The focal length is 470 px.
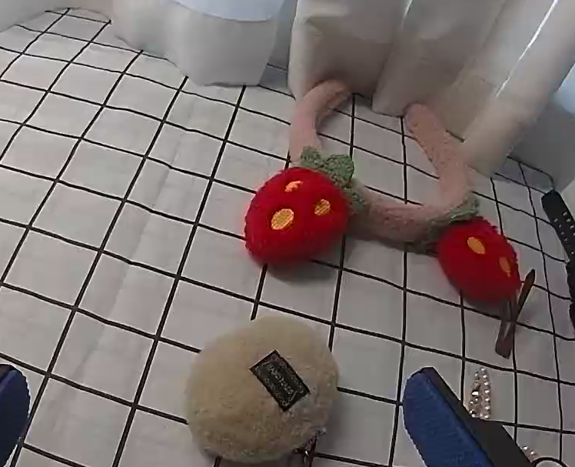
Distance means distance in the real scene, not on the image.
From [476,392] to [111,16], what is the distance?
0.436 metres

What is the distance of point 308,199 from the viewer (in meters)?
0.281

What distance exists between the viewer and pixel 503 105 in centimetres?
36.0

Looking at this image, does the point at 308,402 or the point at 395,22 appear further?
the point at 395,22

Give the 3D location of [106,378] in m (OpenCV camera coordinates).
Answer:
(-0.091, 0.074, 0.221)

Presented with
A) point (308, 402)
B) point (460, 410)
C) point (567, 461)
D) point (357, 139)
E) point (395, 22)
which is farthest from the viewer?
point (357, 139)

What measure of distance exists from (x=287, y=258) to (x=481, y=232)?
0.144 meters

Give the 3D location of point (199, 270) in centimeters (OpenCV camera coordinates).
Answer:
(-5.1, 2.2, 27.3)

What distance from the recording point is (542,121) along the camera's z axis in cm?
41.7

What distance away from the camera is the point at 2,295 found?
225 mm

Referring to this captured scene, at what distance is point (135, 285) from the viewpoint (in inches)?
10.03

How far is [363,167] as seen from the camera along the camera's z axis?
1.196 feet

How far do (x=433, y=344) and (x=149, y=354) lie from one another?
0.177 meters

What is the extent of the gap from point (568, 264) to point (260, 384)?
29.1 cm

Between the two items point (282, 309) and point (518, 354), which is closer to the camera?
point (282, 309)

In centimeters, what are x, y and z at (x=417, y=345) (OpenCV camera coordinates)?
(8.4, 7.0, 28.9)

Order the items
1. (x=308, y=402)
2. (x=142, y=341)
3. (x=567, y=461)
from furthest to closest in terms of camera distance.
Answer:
(x=567, y=461)
(x=142, y=341)
(x=308, y=402)

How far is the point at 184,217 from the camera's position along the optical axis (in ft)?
0.953

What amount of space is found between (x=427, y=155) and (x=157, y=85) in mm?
233

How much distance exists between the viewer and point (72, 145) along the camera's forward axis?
29.5cm

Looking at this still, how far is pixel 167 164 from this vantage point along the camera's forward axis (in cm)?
31.2

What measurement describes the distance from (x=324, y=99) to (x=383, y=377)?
0.214 m

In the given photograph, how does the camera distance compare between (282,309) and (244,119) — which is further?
(244,119)
